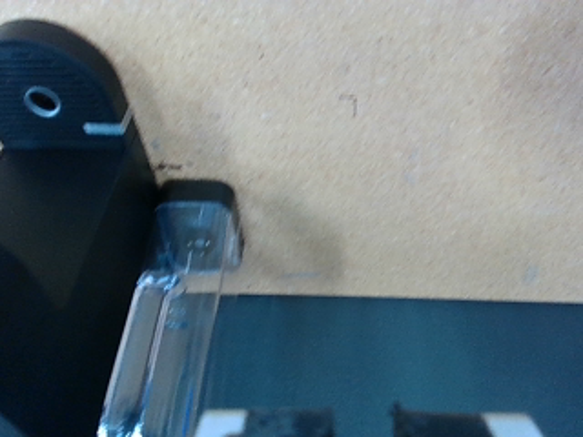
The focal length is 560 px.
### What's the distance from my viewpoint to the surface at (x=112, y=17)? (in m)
0.431

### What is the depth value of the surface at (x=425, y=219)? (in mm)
582

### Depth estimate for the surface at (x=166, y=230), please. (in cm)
57.1

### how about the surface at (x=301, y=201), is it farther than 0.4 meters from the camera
yes

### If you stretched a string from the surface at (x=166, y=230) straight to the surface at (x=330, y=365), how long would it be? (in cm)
25.3

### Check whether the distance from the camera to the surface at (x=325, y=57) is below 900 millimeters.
yes

